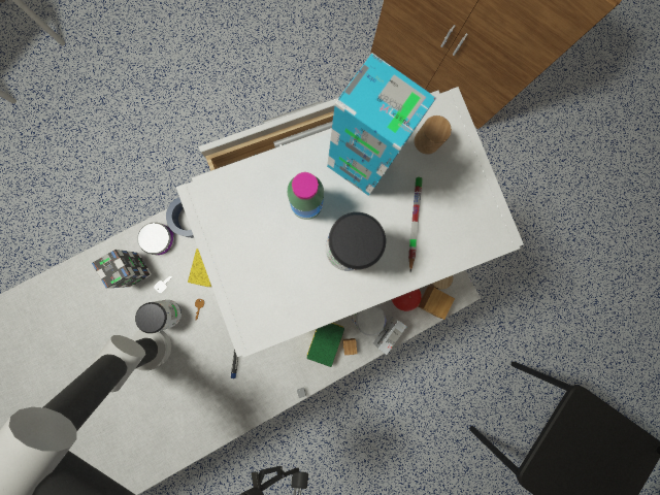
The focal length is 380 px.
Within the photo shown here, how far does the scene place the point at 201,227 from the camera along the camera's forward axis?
539 millimetres

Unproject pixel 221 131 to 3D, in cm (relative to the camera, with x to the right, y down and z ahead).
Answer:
(-55.3, -59.0, 191.7)

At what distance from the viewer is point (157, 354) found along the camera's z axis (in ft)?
3.142

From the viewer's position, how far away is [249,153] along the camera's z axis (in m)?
0.796

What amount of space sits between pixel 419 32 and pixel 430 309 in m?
1.289

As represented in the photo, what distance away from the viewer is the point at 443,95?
0.571 metres

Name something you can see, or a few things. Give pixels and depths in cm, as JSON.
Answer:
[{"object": "box", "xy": [374, 122], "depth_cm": 35.1}, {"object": "can", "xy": [156, 238], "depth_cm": 98.0}, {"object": "block", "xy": [436, 302], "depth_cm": 97.3}]

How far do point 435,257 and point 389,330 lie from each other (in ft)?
1.481

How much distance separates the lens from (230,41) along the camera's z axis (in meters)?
1.957

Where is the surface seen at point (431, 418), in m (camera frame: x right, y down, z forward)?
(0.498, 0.837, 1.851)

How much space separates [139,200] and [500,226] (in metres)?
1.787

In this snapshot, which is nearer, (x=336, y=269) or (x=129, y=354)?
(x=336, y=269)

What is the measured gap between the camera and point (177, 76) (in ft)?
6.332

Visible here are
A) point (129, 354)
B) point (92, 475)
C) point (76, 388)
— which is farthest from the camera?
point (129, 354)

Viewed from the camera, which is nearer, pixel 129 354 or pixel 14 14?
pixel 129 354

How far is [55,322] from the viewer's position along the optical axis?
0.986 m

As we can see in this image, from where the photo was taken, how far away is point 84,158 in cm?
187.6

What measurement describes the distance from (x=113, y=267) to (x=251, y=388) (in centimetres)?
45.4
